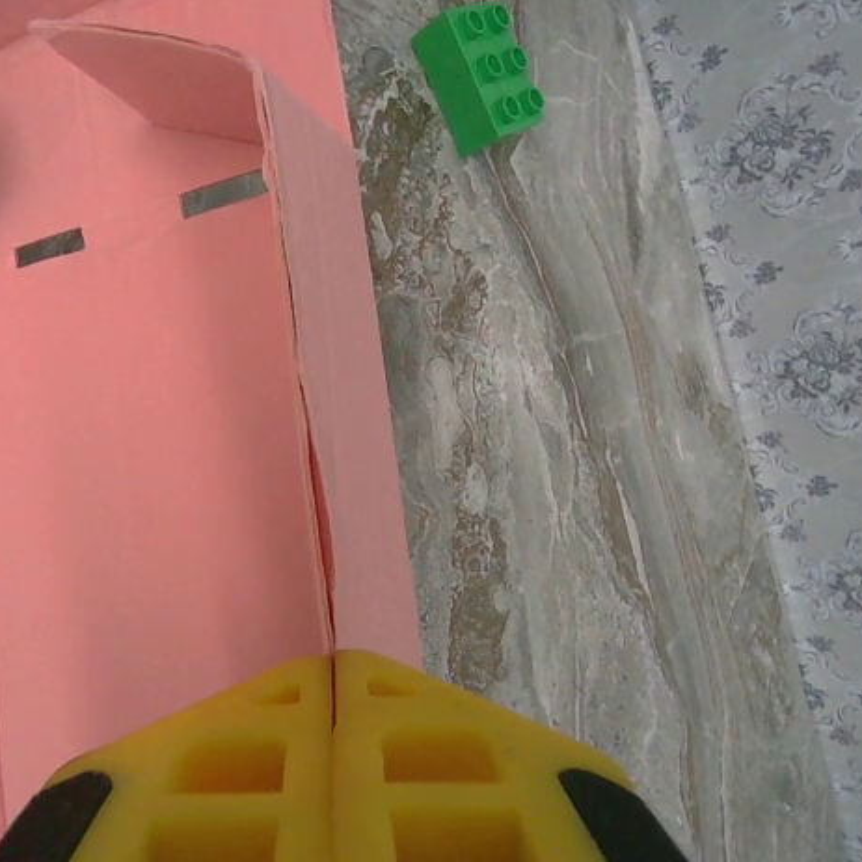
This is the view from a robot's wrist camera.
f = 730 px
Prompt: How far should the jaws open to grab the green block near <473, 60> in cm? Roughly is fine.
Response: 4 centimeters

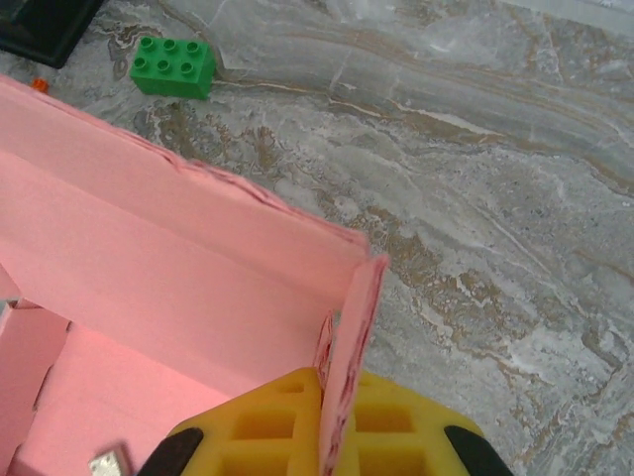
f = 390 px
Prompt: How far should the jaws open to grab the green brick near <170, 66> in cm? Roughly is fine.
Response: 4 centimeters

